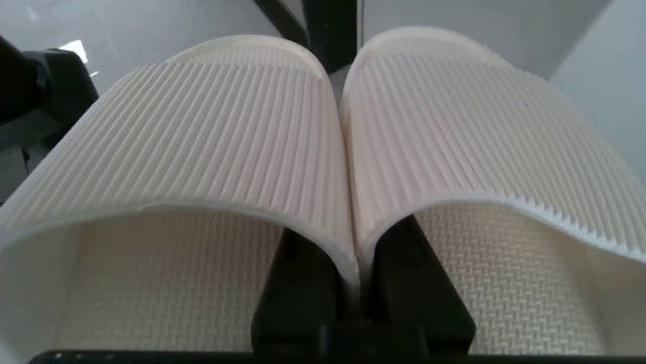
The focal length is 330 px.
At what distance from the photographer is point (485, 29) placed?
34.0cm

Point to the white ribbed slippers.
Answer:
[212, 131]
